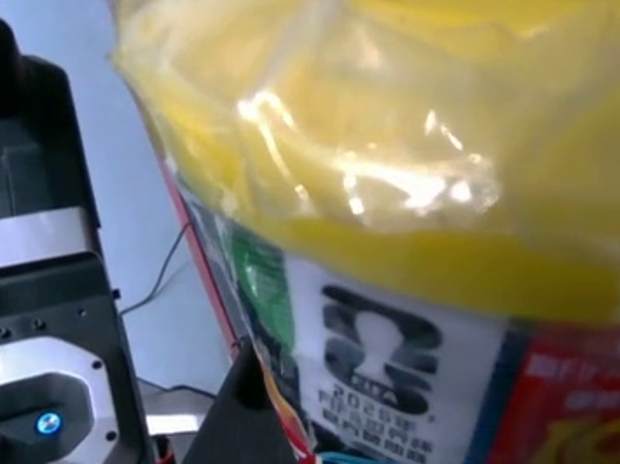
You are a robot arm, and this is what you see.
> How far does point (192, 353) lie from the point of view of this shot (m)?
About 1.272 meters.
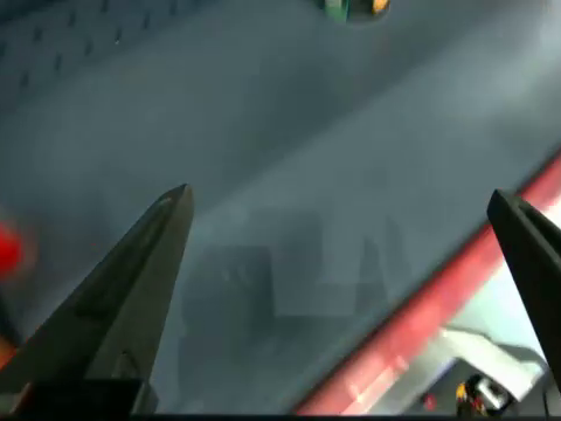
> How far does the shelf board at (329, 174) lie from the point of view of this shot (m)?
About 0.259 meters.
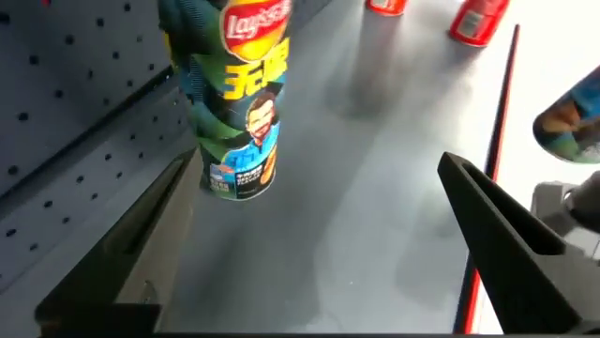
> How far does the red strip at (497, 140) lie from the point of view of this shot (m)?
About 0.349 meters.
